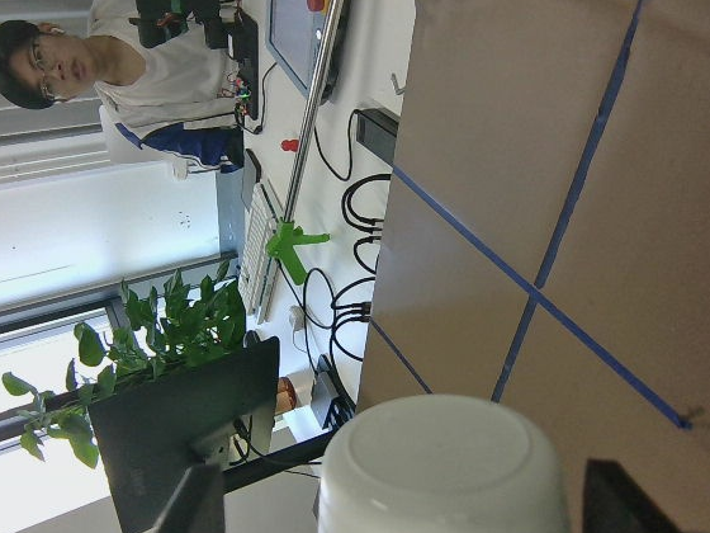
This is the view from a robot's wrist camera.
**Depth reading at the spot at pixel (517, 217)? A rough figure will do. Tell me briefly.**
That's 523 millimeters.

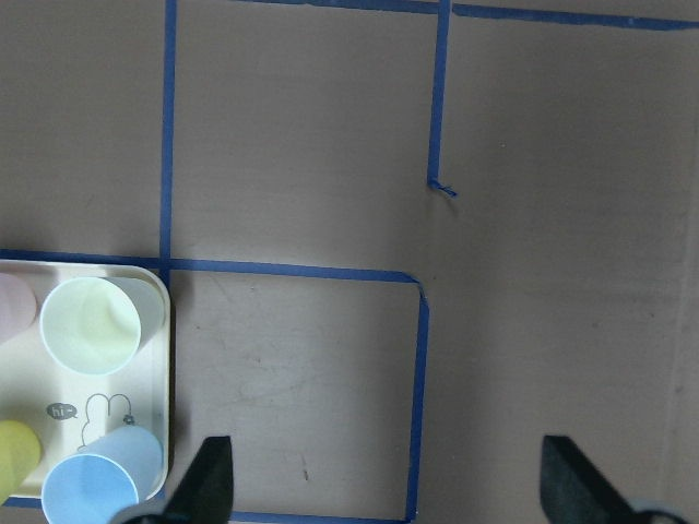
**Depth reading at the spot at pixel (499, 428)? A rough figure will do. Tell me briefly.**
That's 481 millimeters.

